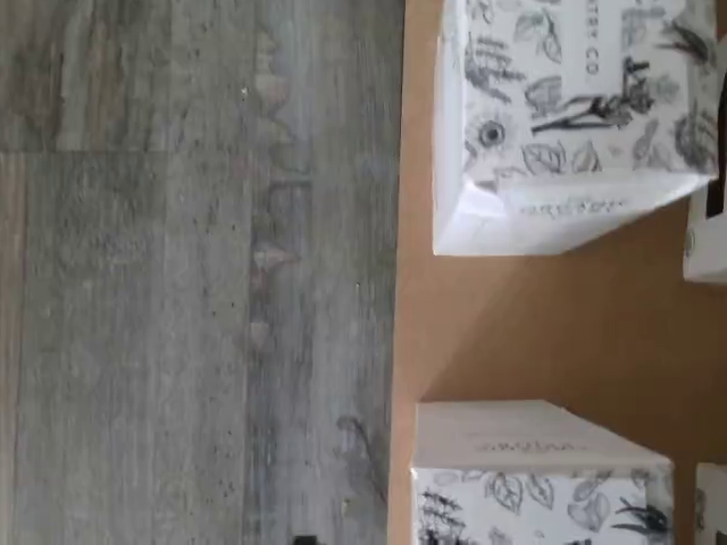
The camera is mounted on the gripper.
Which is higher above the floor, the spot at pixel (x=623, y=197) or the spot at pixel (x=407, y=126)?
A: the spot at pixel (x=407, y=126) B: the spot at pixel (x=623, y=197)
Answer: B
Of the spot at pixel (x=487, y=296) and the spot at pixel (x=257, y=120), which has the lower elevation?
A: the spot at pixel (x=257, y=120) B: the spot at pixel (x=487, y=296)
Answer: A
